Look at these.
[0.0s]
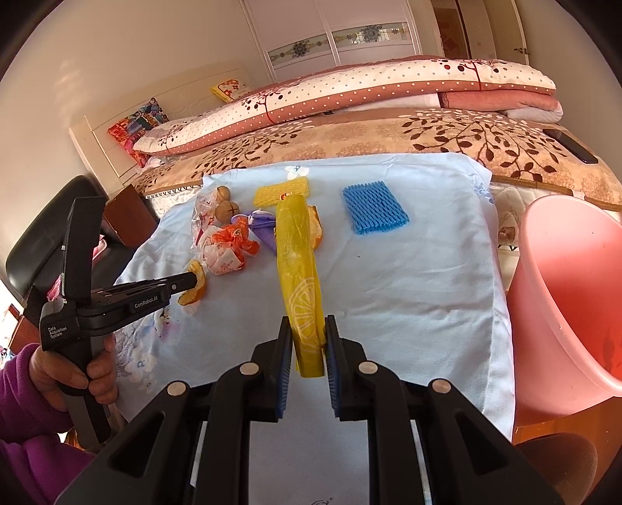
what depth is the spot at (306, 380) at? roughly 150 millimetres
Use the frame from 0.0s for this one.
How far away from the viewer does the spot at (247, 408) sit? roughly 64 millimetres
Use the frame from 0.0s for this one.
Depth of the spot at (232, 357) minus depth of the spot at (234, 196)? roughly -217 millimetres
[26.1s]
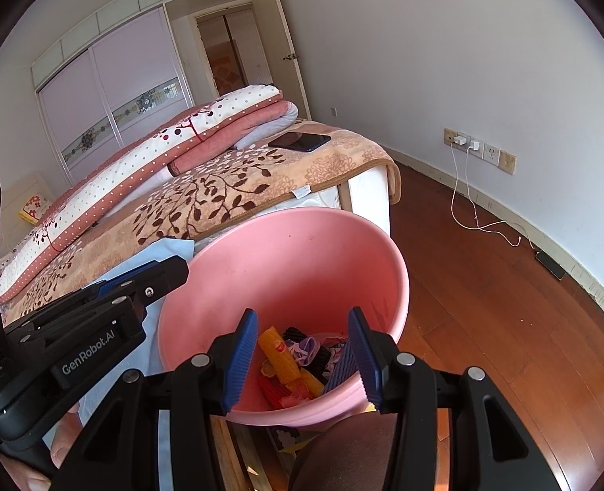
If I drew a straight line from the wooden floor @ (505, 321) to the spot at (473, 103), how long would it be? roughly 905 millimetres
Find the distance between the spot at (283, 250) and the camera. roughly 301 millimetres
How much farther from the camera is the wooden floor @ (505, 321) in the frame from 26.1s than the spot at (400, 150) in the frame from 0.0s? 175 millimetres
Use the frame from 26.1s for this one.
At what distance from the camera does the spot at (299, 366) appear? roughly 301 millimetres
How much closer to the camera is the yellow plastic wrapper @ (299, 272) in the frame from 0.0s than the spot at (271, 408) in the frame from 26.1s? 176 millimetres
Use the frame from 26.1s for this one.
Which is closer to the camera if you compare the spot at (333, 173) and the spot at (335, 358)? the spot at (335, 358)
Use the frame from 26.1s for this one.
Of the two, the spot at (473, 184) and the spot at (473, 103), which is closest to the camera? the spot at (473, 103)
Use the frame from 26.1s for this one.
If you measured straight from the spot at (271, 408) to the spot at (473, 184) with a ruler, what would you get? roughly 1232 millimetres
